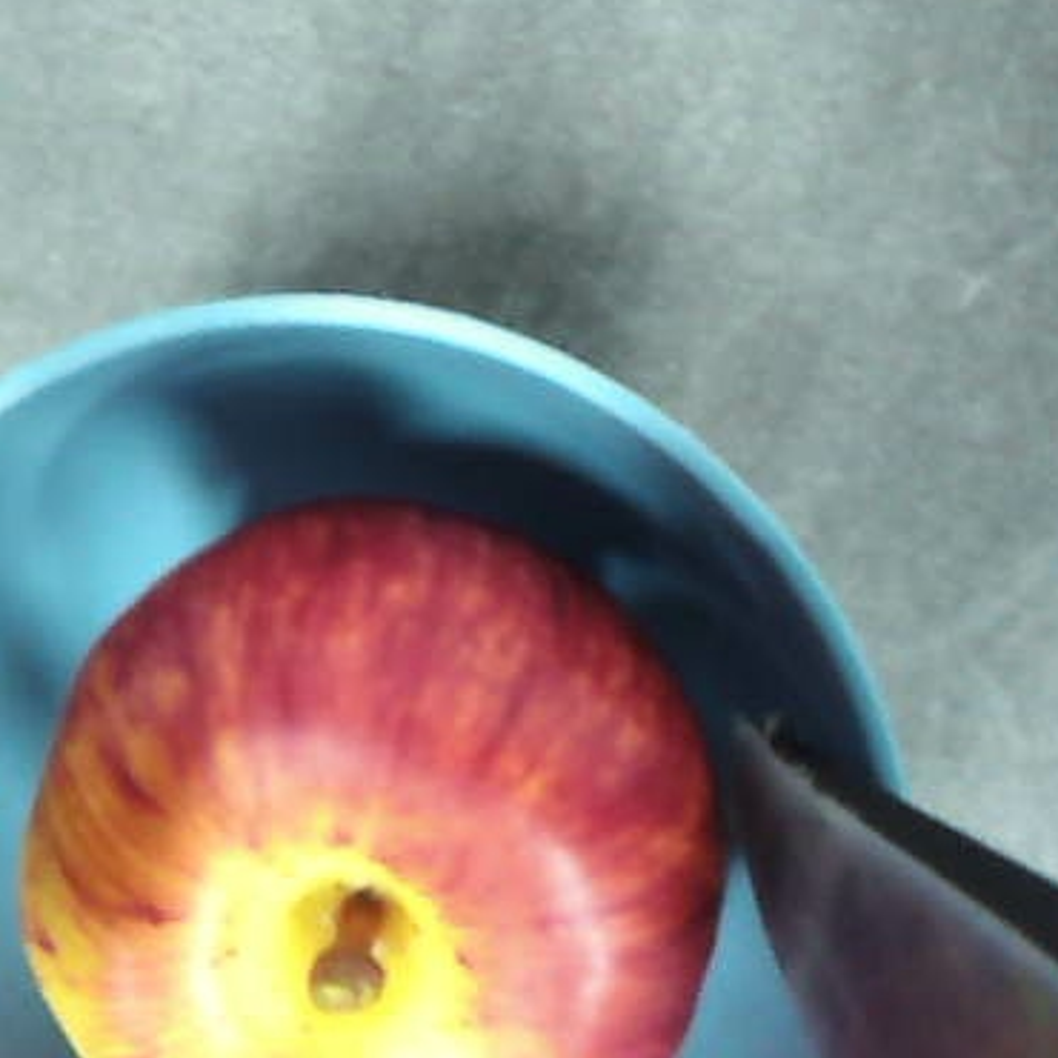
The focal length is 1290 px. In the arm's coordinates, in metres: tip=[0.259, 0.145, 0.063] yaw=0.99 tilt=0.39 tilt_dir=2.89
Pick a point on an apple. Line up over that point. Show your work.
Apple: at (373, 839)
Going straight down, the gripper lands at: (339, 756)
Error right in the image ≈ 0.004 m
Error up in the image ≈ -0.004 m
Image right, in the arm's axes = (cos(yaw), sin(yaw)) = (cos(0.99), sin(0.99)) = (0.549, 0.836)
Image up, in the arm's axes = (-sin(yaw), cos(yaw)) = (-0.836, 0.549)
Move = error right * image right + error up * image up = 0.004 * (0.549, 0.836) + (-0.004) * (-0.836, 0.549) = (0.006, 0.001) m
Target = tip + move = (0.259, 0.145) + (0.006, 0.001) = (0.265, 0.146) m
Length of the move = sqrt(0.006^2 + 0.001^2) = 0.006 m
Already lined up (within 0.02 m)? 0.006 < 0.02, so yes
